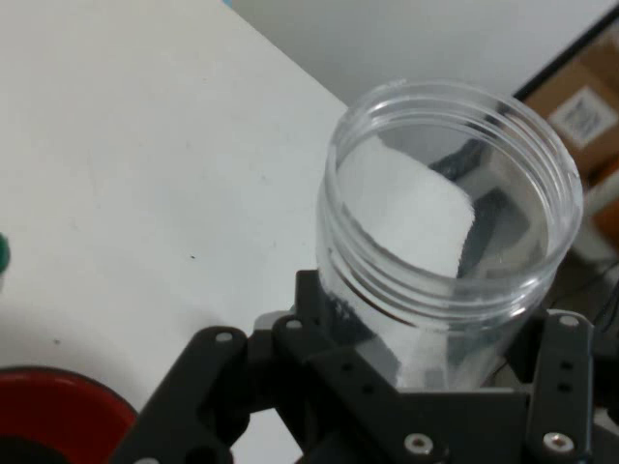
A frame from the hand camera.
distance camera the point at (397, 69)
Tell me briefly.
That's 0.963 metres.

In terms of distance from the camera, by what margin does the point at (516, 53) exceed the point at (209, 26)? Tell me briefly.
My estimate is 0.173 metres.

I need to know which of the point at (289, 201) and the point at (463, 440) is farther from the camera. Tell me briefly.
The point at (289, 201).

how far away is the point at (178, 256) from the camera in this shot
Tell me briefly.
About 0.509 metres.

Let me know the depth of the point at (158, 71). Tell me briefly.
It's about 0.624 metres away.

